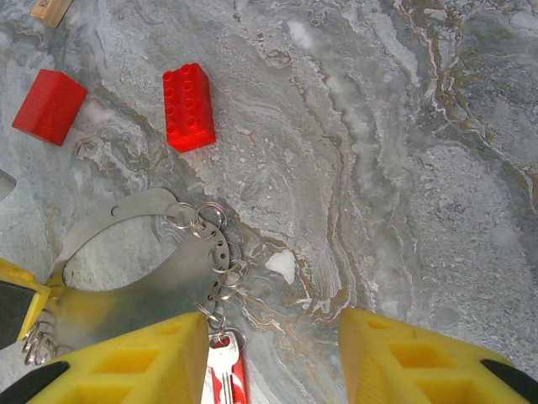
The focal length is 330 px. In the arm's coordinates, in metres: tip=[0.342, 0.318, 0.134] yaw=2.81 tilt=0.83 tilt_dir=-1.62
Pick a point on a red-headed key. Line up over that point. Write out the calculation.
Red-headed key: pixel (225, 374)
Going straight down, the gripper lands at: (329, 322)
Gap right in the picture ≈ -0.066 m
Gap up in the picture ≈ -0.030 m
Picture right, in the arm's axes = (cos(yaw), sin(yaw)) = (cos(2.81), sin(2.81)) = (-0.946, 0.326)
Picture up, in the arm's axes = (-sin(yaw), cos(yaw)) = (-0.326, -0.946)
Move = gap right × picture right + gap up × picture up = -0.066 × (-0.946, 0.326) + (-0.030) × (-0.326, -0.946) = (0.072, 0.007) m
Target = tip + move = (0.342, 0.318) + (0.072, 0.007) = (0.414, 0.325) m
Length of the move = √(0.072² + 0.007²) = 0.072 m
Lined up already (within 0.02 m)? 0.072 ≥ 0.02, so no
